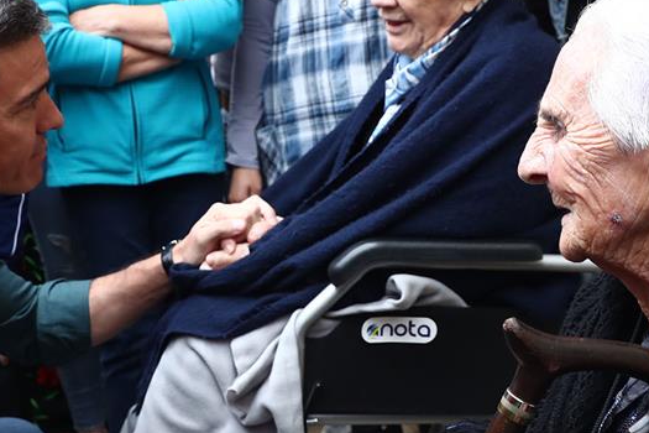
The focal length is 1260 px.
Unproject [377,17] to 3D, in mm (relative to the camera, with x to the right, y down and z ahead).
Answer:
(152, -573, 3658)

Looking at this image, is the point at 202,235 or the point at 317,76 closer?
the point at 202,235

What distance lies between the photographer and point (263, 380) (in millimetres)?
2750

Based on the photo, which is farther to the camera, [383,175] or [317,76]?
[317,76]

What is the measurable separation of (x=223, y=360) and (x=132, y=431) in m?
0.39

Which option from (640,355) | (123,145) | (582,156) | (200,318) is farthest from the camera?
(123,145)

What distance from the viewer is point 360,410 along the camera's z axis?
2.79 meters

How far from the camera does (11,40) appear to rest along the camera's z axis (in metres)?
2.21

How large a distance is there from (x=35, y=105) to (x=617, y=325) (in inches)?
43.2

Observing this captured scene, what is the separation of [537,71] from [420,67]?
309 mm

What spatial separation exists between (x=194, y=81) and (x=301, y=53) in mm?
333

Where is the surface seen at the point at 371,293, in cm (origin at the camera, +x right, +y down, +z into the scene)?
(10, 17, 285)

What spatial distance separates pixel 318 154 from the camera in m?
3.43

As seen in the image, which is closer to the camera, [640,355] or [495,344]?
[640,355]

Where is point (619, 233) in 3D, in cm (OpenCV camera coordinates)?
(40, 2, 175)

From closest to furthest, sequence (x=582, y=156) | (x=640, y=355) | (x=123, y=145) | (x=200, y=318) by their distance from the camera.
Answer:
(x=640, y=355), (x=582, y=156), (x=200, y=318), (x=123, y=145)

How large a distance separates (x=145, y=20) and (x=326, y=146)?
65 centimetres

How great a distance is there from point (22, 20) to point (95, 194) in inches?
54.1

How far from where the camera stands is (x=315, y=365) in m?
2.78

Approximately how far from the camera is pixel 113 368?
3.51 meters

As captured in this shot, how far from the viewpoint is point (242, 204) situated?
3.12m

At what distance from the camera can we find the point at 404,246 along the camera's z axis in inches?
106

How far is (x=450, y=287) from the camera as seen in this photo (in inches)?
113
